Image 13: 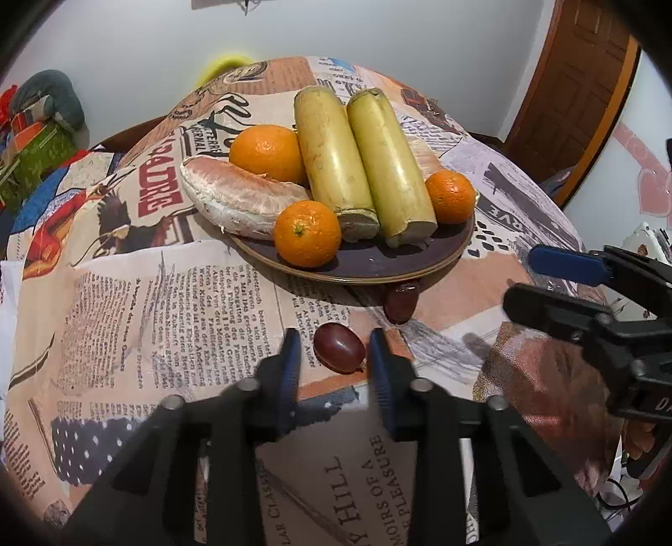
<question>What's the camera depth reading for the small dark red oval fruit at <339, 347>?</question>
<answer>4.5 in</answer>
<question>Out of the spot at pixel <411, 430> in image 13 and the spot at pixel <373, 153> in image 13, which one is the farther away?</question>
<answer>the spot at pixel <373, 153> in image 13</answer>
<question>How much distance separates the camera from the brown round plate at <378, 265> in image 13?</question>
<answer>5.7 in</answer>
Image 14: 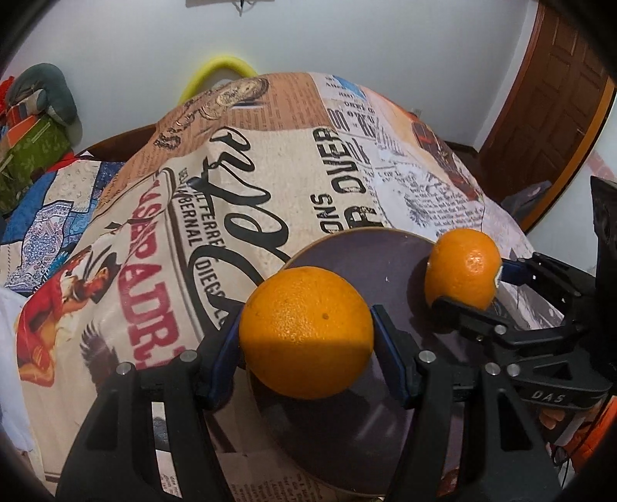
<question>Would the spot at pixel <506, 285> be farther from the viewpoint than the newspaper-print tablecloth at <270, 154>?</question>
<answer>no</answer>
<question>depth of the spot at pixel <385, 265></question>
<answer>6.8 in</answer>
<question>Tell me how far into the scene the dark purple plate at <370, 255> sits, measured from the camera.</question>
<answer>6.9 in</answer>
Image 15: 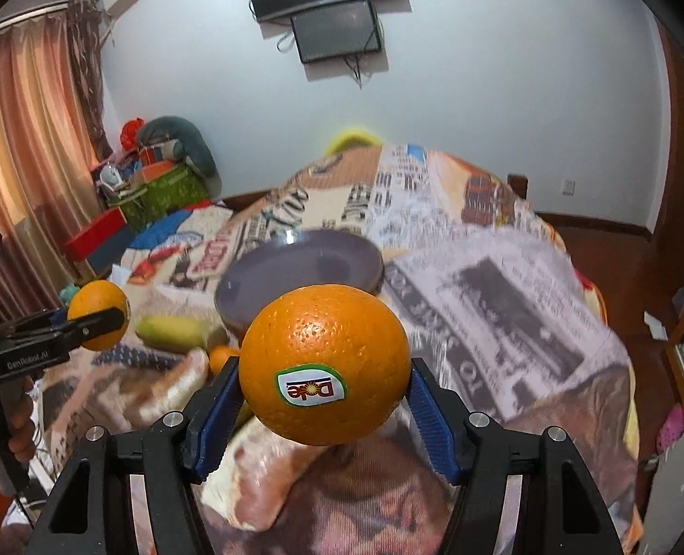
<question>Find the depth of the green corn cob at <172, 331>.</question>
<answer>9.8 in</answer>
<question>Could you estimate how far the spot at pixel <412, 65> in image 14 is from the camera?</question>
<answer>40.7 in</answer>
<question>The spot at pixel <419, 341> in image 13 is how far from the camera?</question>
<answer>5.2 in</answer>
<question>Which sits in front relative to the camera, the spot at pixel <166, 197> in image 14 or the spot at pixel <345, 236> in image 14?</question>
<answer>the spot at pixel <345, 236> in image 14</answer>
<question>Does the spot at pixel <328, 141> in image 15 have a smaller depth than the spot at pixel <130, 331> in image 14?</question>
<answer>no</answer>
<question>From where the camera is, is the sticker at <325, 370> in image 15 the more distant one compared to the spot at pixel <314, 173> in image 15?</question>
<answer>no</answer>
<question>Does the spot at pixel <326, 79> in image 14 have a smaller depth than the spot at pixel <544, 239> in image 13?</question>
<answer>no</answer>
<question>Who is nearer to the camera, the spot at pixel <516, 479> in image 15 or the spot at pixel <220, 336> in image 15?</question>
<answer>the spot at pixel <516, 479> in image 15</answer>
